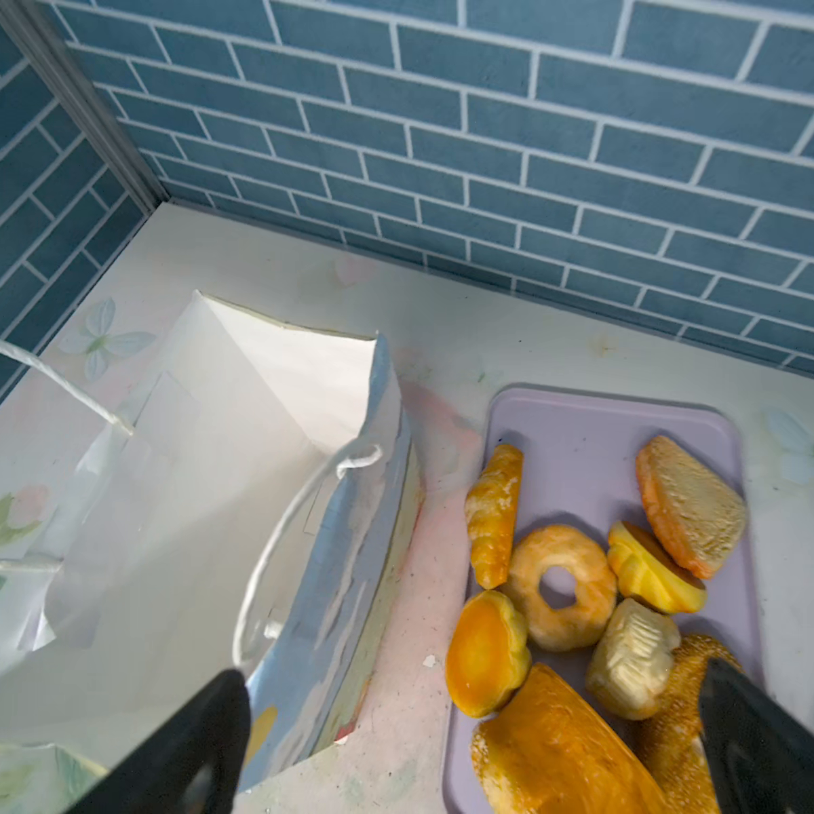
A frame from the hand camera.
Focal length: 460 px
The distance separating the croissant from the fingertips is 0.304 meters.
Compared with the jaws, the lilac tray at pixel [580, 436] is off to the right.
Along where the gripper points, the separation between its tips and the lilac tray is 0.382 meters.
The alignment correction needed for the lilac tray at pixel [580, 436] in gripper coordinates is 0.129 meters to the right and 0.148 meters down.
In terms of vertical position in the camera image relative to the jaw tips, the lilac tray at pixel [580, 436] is further up.
